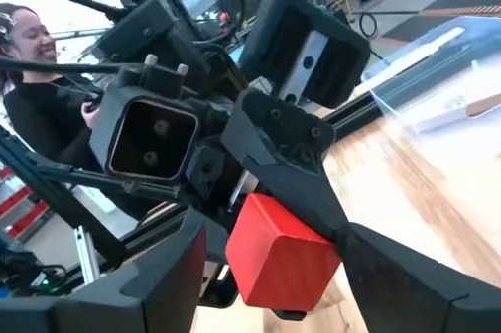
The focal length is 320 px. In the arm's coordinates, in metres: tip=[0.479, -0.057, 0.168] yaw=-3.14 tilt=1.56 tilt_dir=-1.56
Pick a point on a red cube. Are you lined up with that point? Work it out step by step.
Red cube: at (279, 252)
Spot straight below the gripper: (277, 233)
Offset right in the image ~ -0.002 m
Offset up in the image ~ -0.006 m
Image right, in the arm's axes = (cos(yaw), sin(yaw)) = (cos(-3.14), sin(-3.14)) = (-1.000, -0.002)
Image up, in the arm's axes = (-sin(yaw), cos(yaw)) = (0.002, -1.000)
Move = offset right * image right + offset up * image up = -0.002 * (-1.000, -0.002) + (-0.006) * (0.002, -1.000) = (0.002, 0.006) m
Target = tip + move = (0.479, -0.057) + (0.002, 0.006) = (0.481, -0.051) m
Length of the move = sqrt(0.002**2 + 0.006**2) = 0.006 m
Lined up (within 0.02 m)? 0.006 < 0.02, so yes
